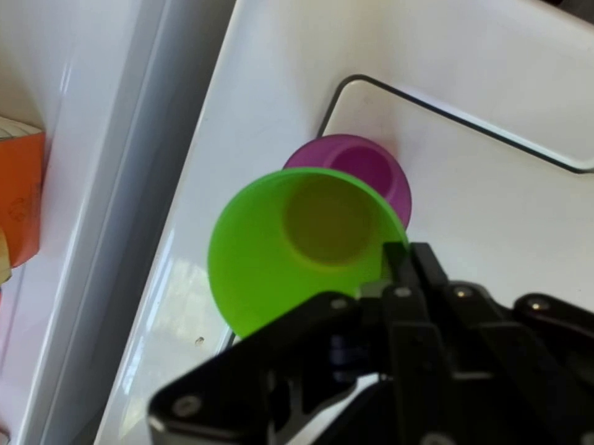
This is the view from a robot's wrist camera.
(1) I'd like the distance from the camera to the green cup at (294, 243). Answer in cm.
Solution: 23.8 centimetres
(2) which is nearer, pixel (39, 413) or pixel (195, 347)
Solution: Pixel (195, 347)
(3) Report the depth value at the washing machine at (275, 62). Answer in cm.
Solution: 31.5 centimetres
